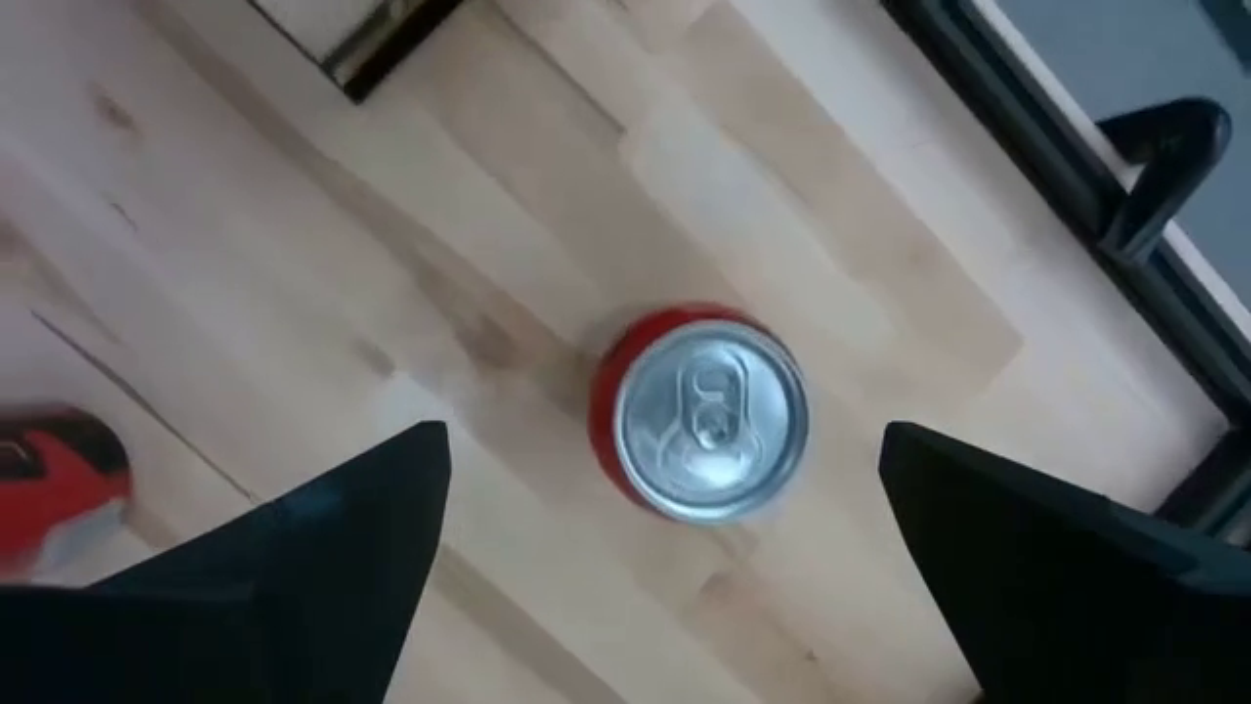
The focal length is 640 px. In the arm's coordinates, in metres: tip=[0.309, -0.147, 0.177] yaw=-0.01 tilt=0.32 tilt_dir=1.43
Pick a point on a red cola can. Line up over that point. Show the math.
Red cola can: pixel (63, 452)
Spot straight below the gripper: (650, 406)
Offset right in the image ~ -0.215 m
Offset up in the image ~ -0.027 m
Image right, in the arm's axes = (cos(yaw), sin(yaw)) = (cos(-0.01), sin(-0.01)) = (1.000, -0.010)
Image up, in the arm's axes = (-sin(yaw), cos(yaw)) = (0.010, 1.000)
Move = offset right * image right + offset up * image up = -0.215 * (1.000, -0.010) + (-0.027) * (0.010, 1.000) = (-0.215, -0.025) m
Target = tip + move = (0.309, -0.147) + (-0.215, -0.025) = (0.094, -0.172) m
Distance to move = sqrt((-0.215)**2 + (-0.025)**2) = 0.216 m
Lined up already (within 0.02 m)? 0.216 >= 0.02, so no
